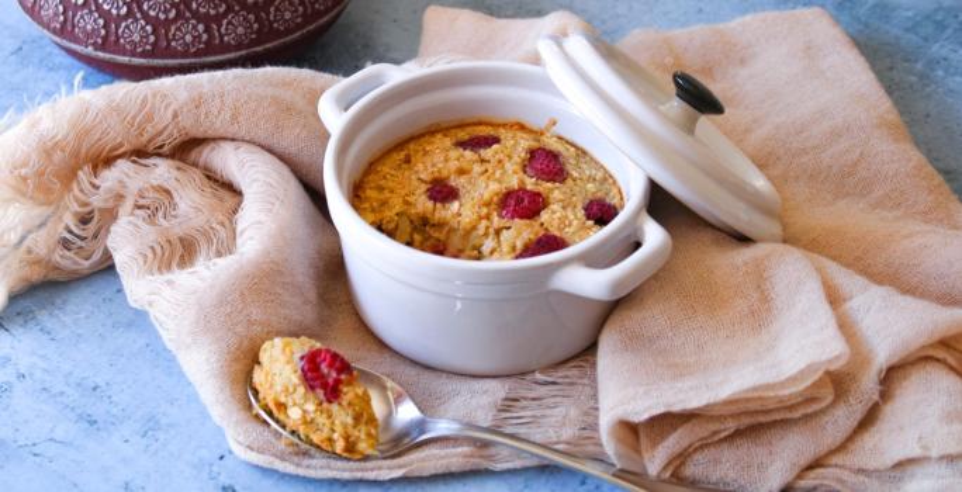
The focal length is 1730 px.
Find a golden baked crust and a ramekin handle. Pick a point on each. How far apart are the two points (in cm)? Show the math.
Golden baked crust: pixel (478, 193), depth ≈ 55.9 cm
Ramekin handle: pixel (620, 270), depth ≈ 50.9 cm
Difference across the image ≈ 4.9 cm
Depth difference = 55.9 - 50.9 = 5.0 cm
Distance = √(difference across the image² + depth difference²) = √(4.9² + 5.0²) = 7.0 cm
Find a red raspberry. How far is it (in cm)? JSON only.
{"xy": [325, 373], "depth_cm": 51.5}
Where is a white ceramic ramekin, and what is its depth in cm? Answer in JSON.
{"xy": [477, 290], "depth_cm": 51.6}
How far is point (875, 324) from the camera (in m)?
0.521
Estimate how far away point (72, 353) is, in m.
0.558
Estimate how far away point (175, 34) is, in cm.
62.5
